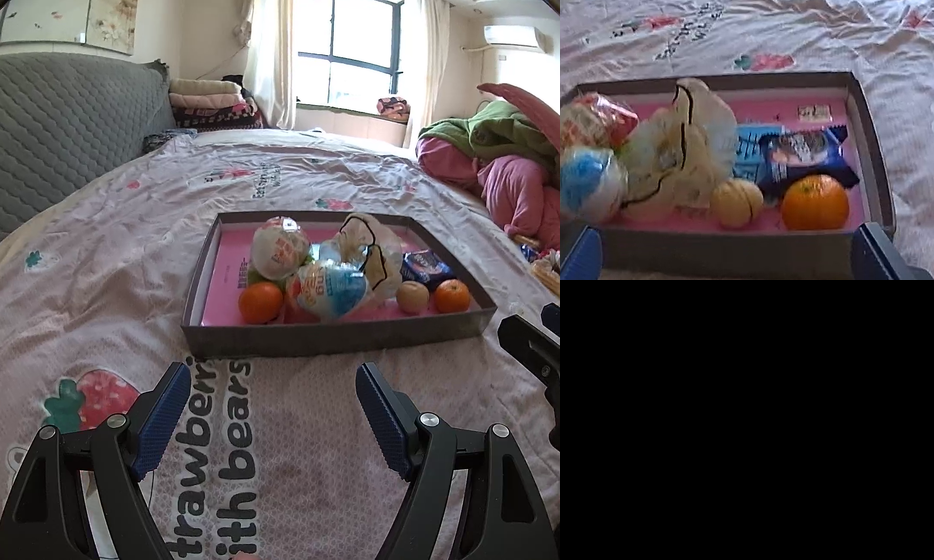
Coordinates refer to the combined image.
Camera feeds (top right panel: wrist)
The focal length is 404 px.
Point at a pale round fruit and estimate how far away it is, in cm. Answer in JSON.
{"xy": [736, 202], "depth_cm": 23.6}
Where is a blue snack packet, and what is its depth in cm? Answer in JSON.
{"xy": [803, 151], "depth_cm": 27.5}
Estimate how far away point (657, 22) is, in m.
0.690
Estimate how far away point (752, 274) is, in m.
0.216
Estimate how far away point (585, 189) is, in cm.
22.0
